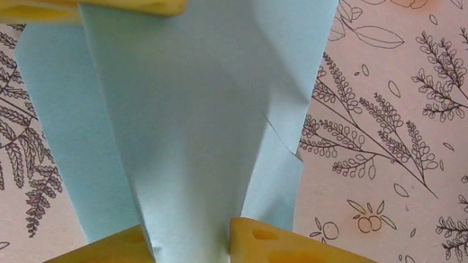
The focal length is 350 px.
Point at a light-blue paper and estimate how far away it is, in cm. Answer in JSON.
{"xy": [204, 73], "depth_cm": 10.1}
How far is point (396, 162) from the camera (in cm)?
12.5
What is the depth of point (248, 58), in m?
0.114
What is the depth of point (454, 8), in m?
0.143
